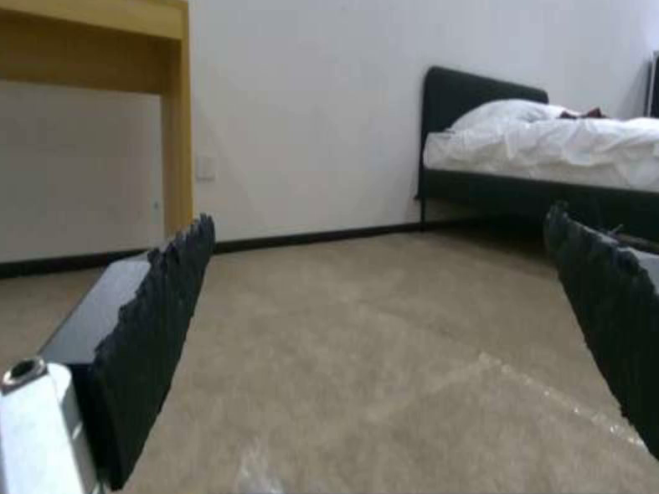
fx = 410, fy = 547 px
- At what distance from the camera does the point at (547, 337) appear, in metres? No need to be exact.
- Looks like 1.3 metres.
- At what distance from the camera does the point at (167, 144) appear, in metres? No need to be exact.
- Looks like 1.7 metres.
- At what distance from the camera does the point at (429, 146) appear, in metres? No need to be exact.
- Looks like 2.6 metres.
